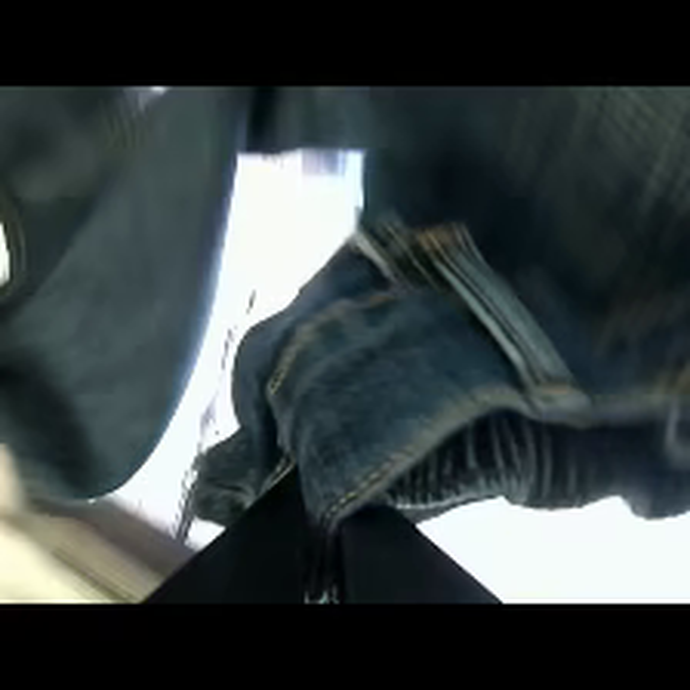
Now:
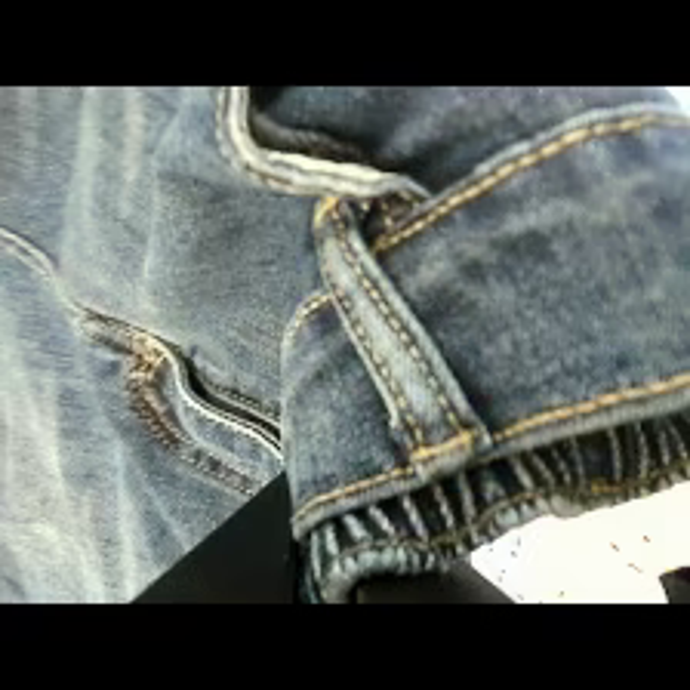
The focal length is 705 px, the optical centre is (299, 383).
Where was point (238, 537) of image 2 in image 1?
on the gripper
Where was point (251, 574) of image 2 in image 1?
on the gripper
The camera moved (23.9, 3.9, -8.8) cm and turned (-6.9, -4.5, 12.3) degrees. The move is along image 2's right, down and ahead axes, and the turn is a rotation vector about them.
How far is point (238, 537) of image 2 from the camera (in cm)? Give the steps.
Match in image 1: it moves with the camera, so can't triangulate
Depth ≈ 12.4 cm
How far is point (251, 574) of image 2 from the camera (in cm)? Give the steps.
Match in image 1: it moves with the camera, so can't triangulate
Depth ≈ 11.3 cm
